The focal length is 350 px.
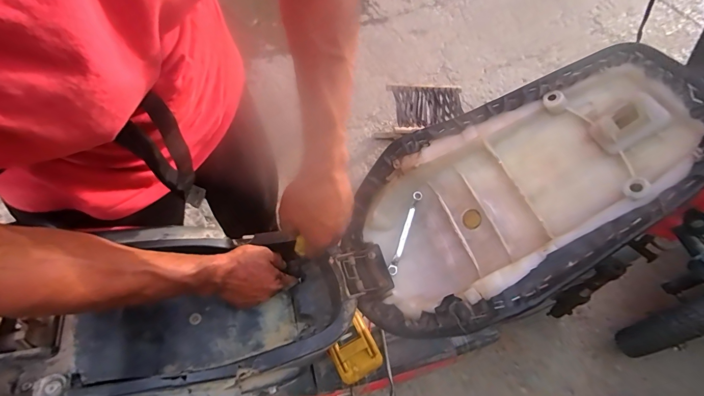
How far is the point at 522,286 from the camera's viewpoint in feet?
1.309

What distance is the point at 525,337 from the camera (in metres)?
1.188

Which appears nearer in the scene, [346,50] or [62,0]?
[62,0]

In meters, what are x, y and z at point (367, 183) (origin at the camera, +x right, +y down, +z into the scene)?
(0.024, -0.023, 0.556)

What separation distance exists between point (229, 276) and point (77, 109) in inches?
11.83

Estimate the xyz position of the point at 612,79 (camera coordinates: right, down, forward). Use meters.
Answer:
(0.321, -0.146, 0.426)

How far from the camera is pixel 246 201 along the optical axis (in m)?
0.826

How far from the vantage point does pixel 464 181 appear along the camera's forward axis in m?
0.518

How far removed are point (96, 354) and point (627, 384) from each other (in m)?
1.426

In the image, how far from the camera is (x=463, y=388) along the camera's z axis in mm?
1063

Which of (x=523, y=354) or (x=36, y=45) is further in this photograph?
(x=523, y=354)

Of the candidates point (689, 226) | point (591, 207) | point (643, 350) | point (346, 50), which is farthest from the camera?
point (643, 350)

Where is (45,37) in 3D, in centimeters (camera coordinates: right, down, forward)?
(-16.9, -8.9, 19.1)

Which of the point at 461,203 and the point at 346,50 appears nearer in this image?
the point at 346,50

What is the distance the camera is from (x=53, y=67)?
0.206 metres

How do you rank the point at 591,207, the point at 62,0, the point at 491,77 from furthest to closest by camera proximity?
the point at 491,77 > the point at 591,207 > the point at 62,0

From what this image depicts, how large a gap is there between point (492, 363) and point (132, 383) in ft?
3.543

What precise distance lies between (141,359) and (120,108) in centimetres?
32.6

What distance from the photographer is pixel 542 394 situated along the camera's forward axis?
1091 millimetres

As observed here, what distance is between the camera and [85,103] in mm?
238

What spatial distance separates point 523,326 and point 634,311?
0.383 m

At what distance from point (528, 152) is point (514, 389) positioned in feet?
3.068

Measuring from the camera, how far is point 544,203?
45.4 centimetres
